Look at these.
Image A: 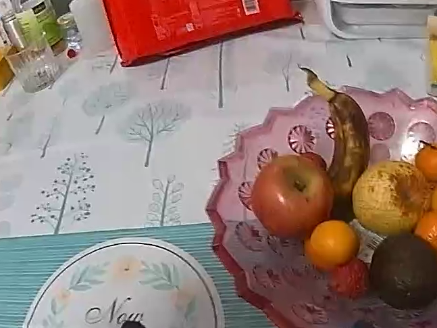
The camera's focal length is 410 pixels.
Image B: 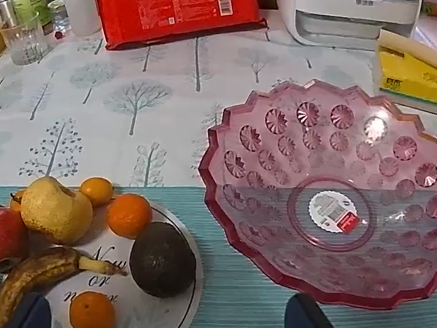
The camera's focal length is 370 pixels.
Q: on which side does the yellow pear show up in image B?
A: Left.
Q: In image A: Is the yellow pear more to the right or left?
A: Right.
